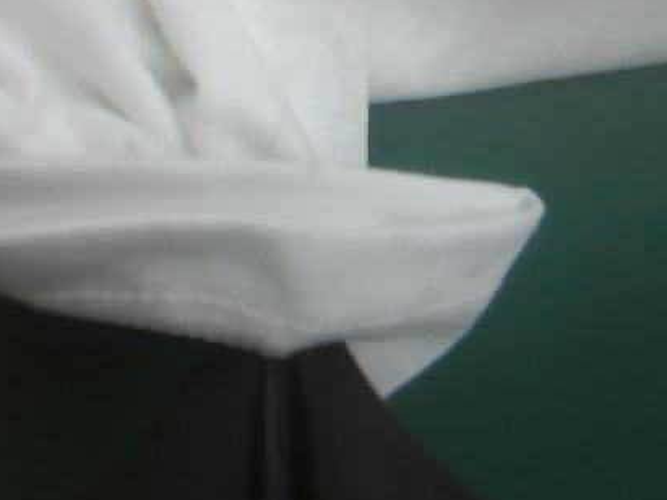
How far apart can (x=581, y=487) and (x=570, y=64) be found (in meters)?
0.09

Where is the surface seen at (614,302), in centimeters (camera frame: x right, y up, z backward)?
(5.9, -1.1, -17.9)

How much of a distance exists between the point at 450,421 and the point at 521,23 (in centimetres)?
8.3

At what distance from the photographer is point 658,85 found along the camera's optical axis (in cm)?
17.0

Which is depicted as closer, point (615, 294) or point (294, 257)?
point (294, 257)

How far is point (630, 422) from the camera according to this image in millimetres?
186

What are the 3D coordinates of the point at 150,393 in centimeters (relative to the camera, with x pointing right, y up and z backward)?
(-3.5, -2.7, -15.7)

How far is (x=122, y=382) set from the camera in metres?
0.15

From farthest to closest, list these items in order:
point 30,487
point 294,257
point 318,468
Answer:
point 30,487, point 294,257, point 318,468

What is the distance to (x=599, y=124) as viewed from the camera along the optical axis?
169 millimetres

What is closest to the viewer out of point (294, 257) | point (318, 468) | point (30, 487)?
point (318, 468)

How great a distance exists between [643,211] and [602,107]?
2.4 centimetres

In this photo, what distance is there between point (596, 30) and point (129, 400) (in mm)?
116

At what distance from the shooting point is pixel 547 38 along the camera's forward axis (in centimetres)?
15.9

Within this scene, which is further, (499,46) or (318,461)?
(499,46)

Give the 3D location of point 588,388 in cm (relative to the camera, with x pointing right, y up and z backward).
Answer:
(5.4, -2.9, -18.2)

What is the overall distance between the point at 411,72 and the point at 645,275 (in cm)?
6.9

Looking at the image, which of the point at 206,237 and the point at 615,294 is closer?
the point at 206,237

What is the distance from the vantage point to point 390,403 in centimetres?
17.2

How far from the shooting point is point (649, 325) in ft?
0.60

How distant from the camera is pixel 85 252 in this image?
0.12 metres

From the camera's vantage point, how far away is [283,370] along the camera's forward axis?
0.344 feet

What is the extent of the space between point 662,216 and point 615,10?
46mm
